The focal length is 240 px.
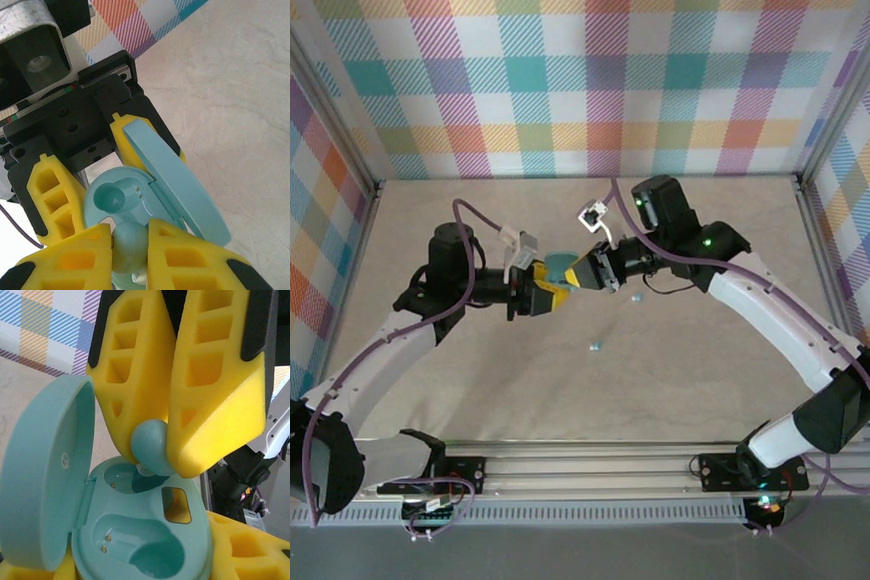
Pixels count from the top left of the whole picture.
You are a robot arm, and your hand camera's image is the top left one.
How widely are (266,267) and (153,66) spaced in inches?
18.57

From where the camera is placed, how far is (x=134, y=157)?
119mm

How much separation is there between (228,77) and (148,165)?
42.7 cm

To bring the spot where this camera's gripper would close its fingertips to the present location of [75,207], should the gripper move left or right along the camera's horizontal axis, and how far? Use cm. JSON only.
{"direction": "left", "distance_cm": 2.7}

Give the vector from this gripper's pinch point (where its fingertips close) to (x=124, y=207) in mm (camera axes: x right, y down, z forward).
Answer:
(-4, -6, 20)

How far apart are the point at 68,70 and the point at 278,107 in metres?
0.397

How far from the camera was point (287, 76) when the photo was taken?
0.423 meters

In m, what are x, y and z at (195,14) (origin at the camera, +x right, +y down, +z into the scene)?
(0.126, -0.330, 0.608)

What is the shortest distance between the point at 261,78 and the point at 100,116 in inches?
15.59

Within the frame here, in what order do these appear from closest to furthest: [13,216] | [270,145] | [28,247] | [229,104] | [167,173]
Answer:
[167,173] < [270,145] < [229,104] < [28,247] < [13,216]

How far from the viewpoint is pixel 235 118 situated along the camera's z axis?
0.432 m

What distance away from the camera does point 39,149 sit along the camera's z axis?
118 mm

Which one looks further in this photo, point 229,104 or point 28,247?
point 28,247

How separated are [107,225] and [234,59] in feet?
1.611

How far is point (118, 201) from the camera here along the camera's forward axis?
0.117m

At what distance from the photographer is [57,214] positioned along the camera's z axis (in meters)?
0.110

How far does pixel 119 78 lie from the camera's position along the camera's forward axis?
133 mm

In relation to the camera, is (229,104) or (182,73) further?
(182,73)

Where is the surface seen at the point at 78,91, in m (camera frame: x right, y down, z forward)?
(-0.037, -0.030, 0.130)

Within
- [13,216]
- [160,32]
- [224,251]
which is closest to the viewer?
[224,251]

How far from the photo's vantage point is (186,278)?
58mm

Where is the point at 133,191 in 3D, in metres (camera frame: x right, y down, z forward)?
(-0.006, 0.022, 0.114)

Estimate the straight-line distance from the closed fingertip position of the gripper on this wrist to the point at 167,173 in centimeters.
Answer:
2.9

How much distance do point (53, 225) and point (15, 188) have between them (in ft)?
0.085

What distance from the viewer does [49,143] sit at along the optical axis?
0.405ft

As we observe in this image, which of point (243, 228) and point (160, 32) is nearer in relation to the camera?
point (243, 228)

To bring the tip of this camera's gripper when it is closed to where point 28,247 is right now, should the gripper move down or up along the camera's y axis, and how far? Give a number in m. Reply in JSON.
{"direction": "down", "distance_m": 0.199}
